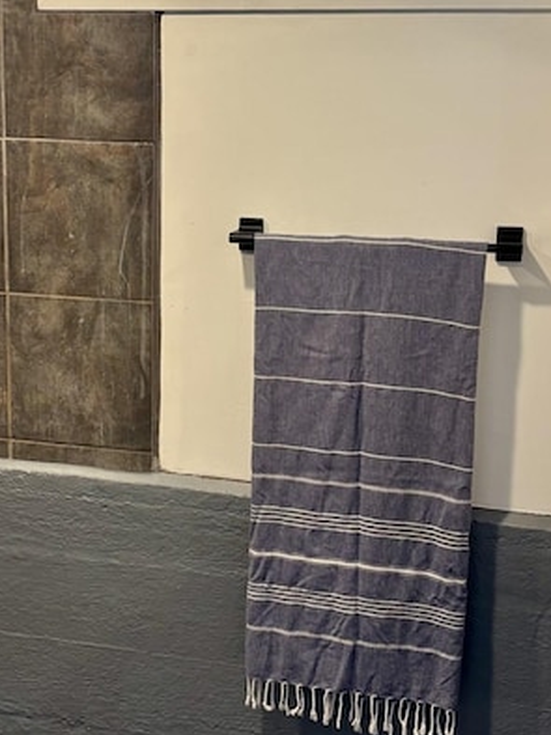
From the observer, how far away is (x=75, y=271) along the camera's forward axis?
2208 mm

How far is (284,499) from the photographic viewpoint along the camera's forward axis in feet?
6.85

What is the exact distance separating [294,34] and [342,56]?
10 cm

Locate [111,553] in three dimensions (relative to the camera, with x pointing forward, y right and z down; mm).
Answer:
(2264, -335, 376)

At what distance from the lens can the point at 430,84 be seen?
200cm

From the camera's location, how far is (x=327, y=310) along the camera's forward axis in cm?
202

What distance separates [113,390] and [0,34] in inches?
29.2

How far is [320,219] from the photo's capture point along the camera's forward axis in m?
2.09

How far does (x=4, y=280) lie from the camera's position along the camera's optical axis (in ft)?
7.35

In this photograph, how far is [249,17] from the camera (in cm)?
203

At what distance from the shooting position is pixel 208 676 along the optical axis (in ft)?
7.46

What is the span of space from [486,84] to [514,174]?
0.54ft

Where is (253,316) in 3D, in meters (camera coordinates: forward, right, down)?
(2.15, -0.04, -0.10)

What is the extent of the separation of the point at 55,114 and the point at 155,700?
3.95 feet

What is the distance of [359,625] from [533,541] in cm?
35

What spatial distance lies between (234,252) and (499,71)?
584 millimetres

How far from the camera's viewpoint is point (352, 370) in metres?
2.04

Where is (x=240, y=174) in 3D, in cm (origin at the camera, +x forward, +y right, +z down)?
(210, -7, -37)
